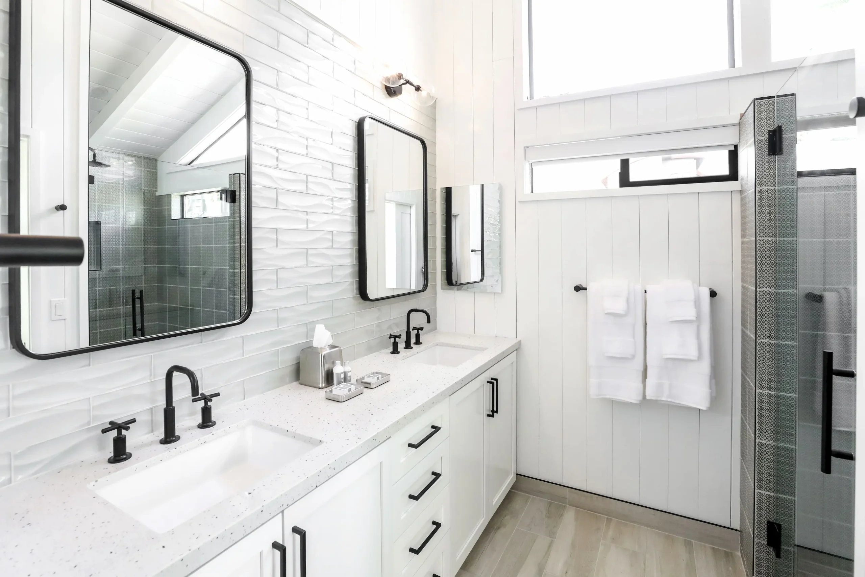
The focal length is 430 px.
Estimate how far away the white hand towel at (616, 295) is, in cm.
210.4
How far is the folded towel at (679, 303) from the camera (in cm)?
197.8
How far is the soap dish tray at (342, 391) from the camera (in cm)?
150.4
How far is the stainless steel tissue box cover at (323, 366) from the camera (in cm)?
164.0
